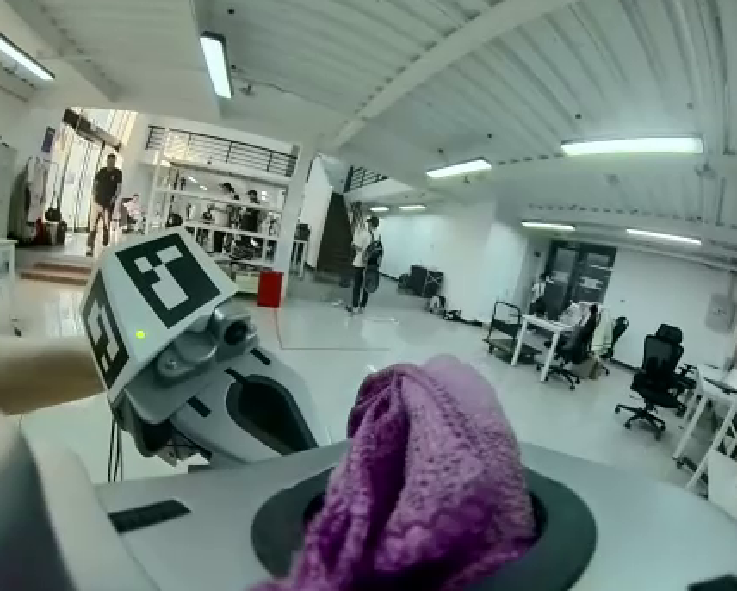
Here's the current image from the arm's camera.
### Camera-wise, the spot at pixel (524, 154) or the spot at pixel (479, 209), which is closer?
The spot at pixel (524, 154) is the nearer one.

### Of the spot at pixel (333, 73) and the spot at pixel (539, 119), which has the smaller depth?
The closer one is the spot at pixel (539, 119).

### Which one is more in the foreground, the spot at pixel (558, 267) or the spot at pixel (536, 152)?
The nearer one is the spot at pixel (536, 152).

